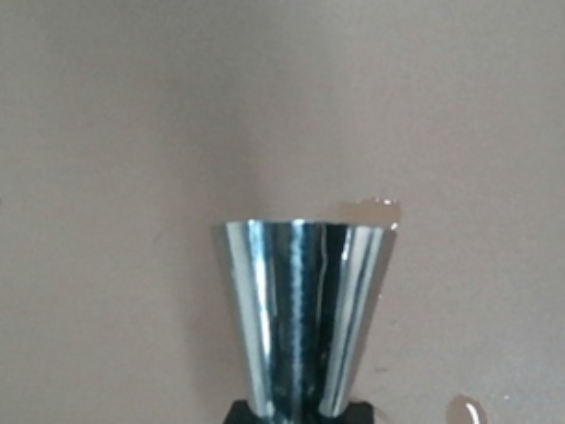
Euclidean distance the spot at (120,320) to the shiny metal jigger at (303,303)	10.0 inches.
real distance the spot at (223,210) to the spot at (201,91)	2.5 inches.
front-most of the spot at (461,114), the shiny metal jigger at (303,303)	The shiny metal jigger at (303,303).
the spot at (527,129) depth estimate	13.3 inches.
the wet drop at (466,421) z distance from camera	13.6 inches.
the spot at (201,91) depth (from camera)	14.3 inches.
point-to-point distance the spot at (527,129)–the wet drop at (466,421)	6.1 inches.
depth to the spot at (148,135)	14.4 inches.
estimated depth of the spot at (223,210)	14.2 inches.
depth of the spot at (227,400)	14.3 inches.
